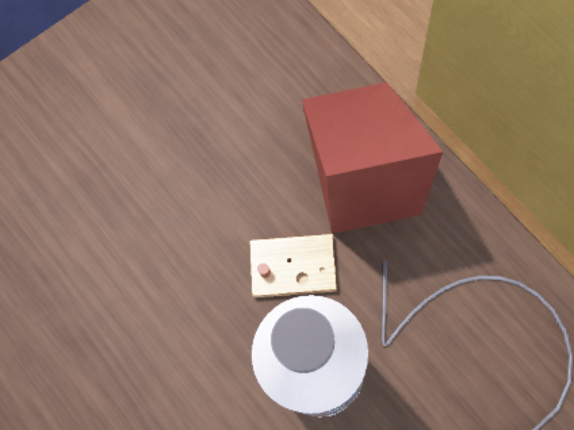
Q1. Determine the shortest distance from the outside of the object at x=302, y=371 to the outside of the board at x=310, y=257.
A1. 0.03m

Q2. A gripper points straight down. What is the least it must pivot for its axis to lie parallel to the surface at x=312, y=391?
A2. 26°

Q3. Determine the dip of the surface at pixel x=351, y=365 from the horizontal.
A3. 64°

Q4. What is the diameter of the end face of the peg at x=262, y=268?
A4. 0.01m

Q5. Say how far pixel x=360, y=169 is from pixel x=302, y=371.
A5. 0.15m

